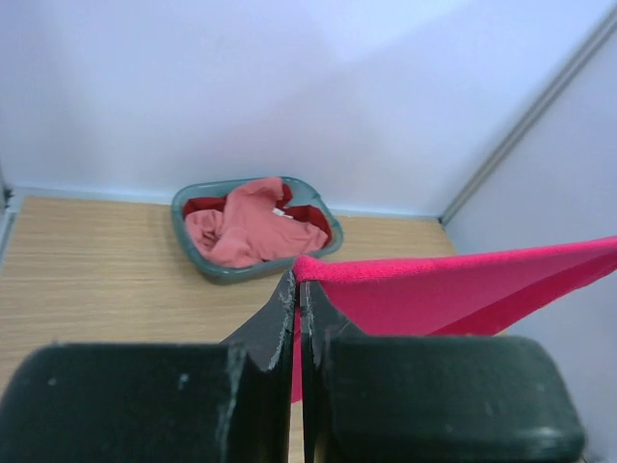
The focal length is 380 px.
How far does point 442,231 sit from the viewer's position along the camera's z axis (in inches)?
46.94

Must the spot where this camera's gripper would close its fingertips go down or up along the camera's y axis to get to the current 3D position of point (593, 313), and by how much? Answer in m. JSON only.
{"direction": "down", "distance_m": 0.160}

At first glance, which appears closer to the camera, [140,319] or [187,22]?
[187,22]

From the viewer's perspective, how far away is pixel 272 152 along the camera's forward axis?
2.905ft

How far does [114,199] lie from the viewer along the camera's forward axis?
33.01 inches

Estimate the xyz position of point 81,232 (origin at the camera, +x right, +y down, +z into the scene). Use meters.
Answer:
(-0.458, -0.001, 0.754)

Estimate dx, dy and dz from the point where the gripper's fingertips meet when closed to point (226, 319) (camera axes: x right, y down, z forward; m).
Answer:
(-0.159, 0.149, 0.585)

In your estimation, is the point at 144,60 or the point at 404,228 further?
the point at 404,228

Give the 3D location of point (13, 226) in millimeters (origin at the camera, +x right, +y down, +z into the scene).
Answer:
(-567, -14, 715)

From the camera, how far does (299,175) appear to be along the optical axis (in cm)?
95.9

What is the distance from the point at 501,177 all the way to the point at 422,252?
308 mm

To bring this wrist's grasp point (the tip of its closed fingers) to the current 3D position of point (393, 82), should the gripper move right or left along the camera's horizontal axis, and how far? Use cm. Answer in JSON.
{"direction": "right", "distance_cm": 18.8}

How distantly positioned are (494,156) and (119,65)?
0.961 metres

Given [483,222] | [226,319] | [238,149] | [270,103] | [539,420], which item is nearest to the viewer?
[539,420]

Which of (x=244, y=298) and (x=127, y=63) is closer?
(x=127, y=63)

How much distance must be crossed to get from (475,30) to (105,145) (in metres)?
0.799

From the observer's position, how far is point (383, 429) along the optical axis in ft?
0.096

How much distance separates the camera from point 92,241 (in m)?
0.748

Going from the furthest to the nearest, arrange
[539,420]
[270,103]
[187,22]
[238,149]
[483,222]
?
1. [483,222]
2. [238,149]
3. [270,103]
4. [187,22]
5. [539,420]

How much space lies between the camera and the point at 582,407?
2.794ft

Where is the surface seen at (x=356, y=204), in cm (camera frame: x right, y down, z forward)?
(13.6, -8.3, 110.3)

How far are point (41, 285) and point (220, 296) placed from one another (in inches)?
12.26

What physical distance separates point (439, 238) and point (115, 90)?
933 millimetres

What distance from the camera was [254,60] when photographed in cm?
71.3

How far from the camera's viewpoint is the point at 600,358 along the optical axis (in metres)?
0.824

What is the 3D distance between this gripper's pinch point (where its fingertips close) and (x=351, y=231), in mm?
896

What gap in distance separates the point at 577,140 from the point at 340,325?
1.041 metres
